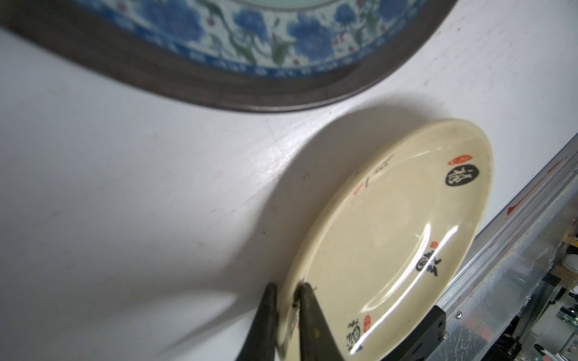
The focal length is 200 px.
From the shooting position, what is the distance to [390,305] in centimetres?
14.6

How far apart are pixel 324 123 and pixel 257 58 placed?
35 mm

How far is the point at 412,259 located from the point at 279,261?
0.349 ft

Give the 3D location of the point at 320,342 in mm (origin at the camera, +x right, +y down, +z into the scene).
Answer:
(10, 48, 62)

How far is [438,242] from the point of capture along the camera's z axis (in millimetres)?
144

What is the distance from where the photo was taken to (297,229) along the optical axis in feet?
0.291

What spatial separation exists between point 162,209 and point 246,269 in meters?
0.041

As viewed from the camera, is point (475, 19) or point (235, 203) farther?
point (475, 19)

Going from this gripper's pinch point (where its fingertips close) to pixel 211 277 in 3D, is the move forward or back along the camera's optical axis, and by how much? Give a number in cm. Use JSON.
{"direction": "back", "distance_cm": 1.7}

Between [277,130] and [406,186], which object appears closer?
[277,130]

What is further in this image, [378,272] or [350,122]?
[378,272]

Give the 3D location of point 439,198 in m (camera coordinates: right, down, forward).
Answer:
(0.095, 0.013, 0.127)

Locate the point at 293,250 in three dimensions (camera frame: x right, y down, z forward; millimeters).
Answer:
(3, 32, 92)

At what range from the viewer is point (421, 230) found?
0.441 feet

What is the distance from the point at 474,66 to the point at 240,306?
161 mm

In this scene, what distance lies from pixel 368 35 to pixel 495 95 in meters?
0.124

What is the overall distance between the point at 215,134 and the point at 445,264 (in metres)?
0.178

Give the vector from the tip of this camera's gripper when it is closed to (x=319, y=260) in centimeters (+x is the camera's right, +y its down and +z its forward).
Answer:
(1.6, -1.3, 0.4)

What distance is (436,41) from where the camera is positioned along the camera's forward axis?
0.088 metres

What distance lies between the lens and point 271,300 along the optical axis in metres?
0.080

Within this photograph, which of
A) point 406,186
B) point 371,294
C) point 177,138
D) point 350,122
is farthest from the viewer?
point 371,294

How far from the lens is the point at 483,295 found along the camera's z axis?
0.291 meters

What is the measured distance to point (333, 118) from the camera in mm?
77

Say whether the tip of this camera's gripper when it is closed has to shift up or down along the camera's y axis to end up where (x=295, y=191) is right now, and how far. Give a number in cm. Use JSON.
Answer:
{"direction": "up", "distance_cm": 4.5}

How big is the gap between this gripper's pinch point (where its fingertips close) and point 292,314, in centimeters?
1.3

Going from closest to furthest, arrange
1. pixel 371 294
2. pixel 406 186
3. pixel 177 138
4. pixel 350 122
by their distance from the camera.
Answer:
pixel 177 138, pixel 350 122, pixel 406 186, pixel 371 294

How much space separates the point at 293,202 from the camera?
8.3 centimetres
